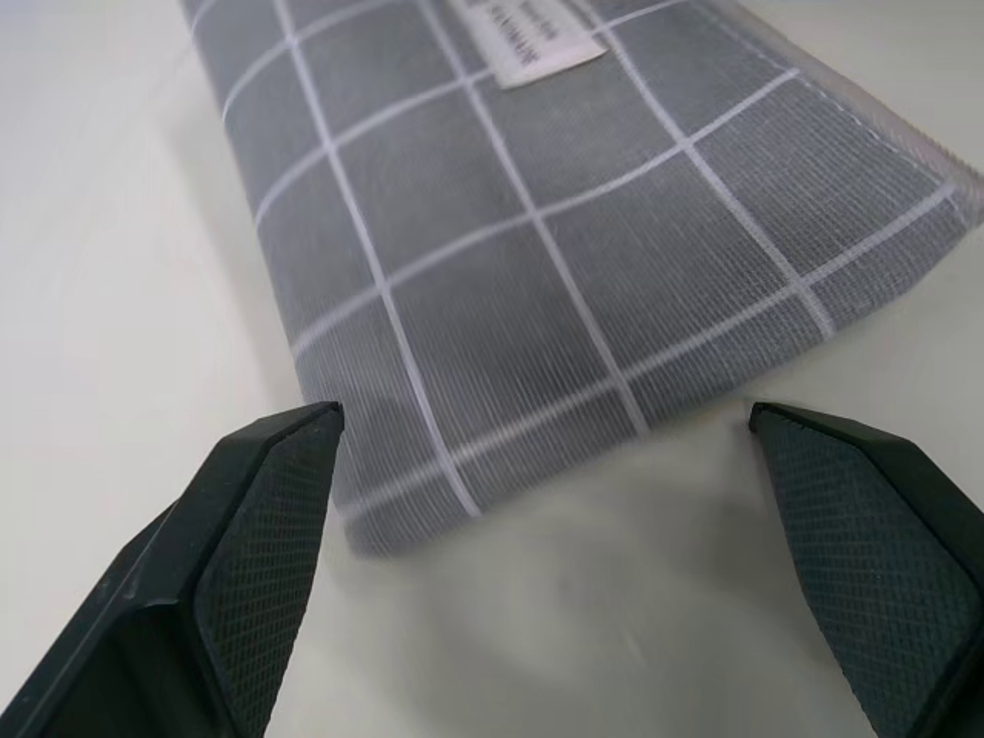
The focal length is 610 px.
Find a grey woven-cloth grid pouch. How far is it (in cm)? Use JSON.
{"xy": [520, 275], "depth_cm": 11.4}
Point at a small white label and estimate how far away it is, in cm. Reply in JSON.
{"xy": [531, 39], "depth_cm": 13.2}
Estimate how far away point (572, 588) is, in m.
0.104
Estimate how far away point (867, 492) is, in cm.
7.2
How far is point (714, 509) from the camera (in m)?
0.100
